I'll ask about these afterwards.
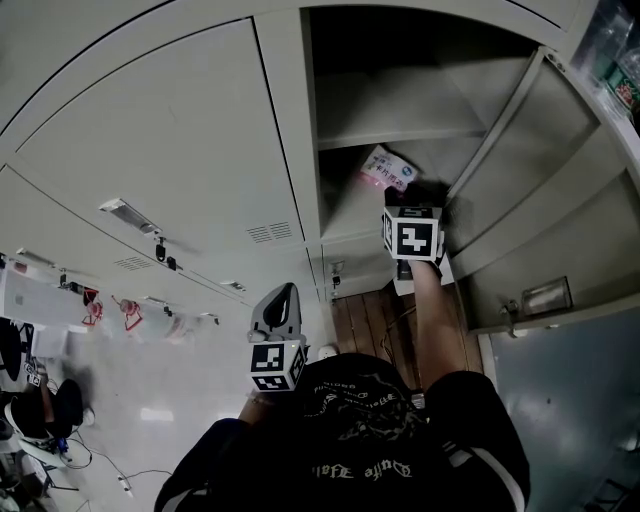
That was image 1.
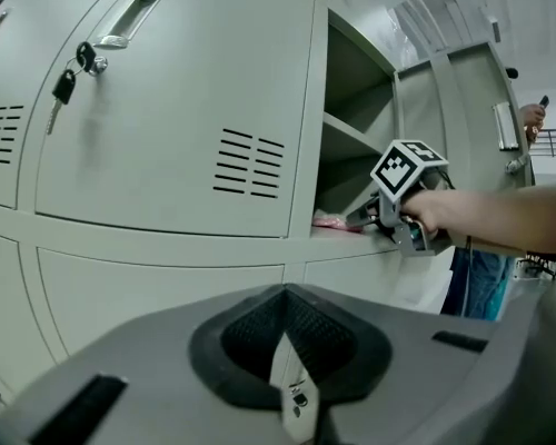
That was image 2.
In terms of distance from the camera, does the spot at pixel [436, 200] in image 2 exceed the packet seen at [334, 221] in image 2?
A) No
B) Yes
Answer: A
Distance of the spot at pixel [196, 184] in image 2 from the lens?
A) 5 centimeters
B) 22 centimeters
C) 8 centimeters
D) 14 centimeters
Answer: D
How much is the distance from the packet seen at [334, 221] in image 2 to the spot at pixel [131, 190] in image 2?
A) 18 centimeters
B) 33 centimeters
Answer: B
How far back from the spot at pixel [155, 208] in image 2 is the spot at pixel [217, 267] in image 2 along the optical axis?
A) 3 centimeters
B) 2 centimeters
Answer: A
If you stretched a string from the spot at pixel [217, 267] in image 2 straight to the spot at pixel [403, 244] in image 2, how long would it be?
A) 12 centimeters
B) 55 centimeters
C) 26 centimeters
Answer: C
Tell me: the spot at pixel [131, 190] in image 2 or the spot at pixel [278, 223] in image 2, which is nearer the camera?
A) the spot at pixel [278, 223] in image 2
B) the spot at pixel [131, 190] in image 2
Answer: B
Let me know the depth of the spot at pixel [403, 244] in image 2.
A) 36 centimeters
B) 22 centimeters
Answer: B
